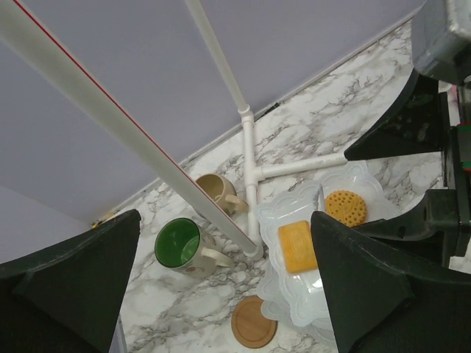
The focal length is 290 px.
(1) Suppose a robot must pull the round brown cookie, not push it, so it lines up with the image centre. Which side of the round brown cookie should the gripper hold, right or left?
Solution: left
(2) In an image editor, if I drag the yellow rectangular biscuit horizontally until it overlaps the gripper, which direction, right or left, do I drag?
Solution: left
